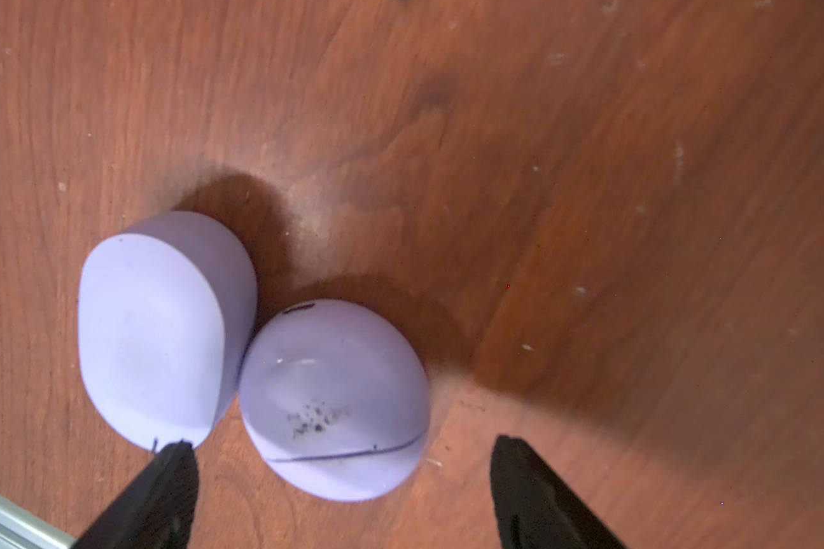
1. How should I move, left or right, to get my gripper in line with the oval lavender case seen at (160,338)? Reply in plain English.
For the oval lavender case seen at (160,338), it's left.
2. Up or down from the gripper's aim in the wrist cam: how far to the round lavender case seen at (331,397), in centimeters? Reply in plain English.
Estimate: 1.3 cm up.
3. Along the gripper's forward direction, how far do the fingertips have left to the round lavender case seen at (331,397), in centimeters? Reply in plain English.
Approx. 0.6 cm.
4. How far ahead of the fingertips, along the approach axis, is the oval lavender case seen at (160,338), in centimeters? Reply in plain English.
About 1.4 cm, forward only.
